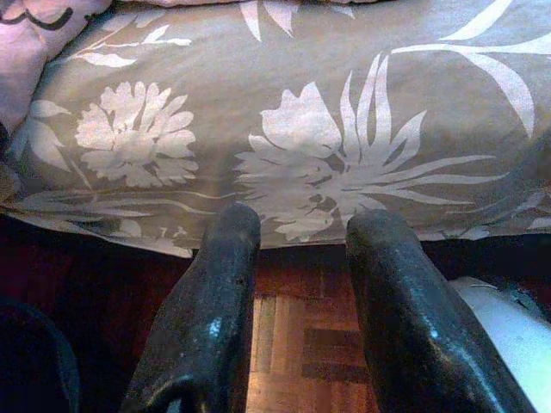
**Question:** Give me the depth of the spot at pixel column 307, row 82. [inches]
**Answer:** About 9.0 in.

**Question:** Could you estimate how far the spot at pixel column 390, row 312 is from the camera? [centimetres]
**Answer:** Its depth is about 6.7 cm.

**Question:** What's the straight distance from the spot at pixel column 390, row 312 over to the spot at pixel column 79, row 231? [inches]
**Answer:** About 15.9 in.

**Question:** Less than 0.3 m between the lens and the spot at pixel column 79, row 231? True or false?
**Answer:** false

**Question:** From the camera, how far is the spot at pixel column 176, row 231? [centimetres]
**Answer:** Roughly 36.0 cm from the viewpoint.

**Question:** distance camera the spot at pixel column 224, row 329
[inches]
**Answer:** Looks like 2.2 in.

